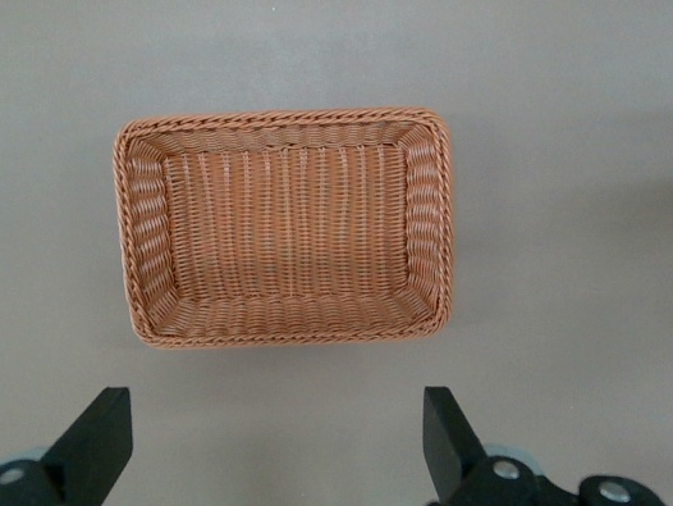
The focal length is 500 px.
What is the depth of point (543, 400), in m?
0.608
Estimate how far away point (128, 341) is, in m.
0.589
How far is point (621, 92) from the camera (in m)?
0.560
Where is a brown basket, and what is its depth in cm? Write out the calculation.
Position in the image: (278, 227)
Opposite edges: (120, 233), (450, 222)
Size in the image = √((450 - 120)² + (233 - 222)²) = 330 px
Real size ≈ 34.1 cm
Depth = focal length × real size / size in the image = 500 × 34.1 / 330 = 51.7 cm
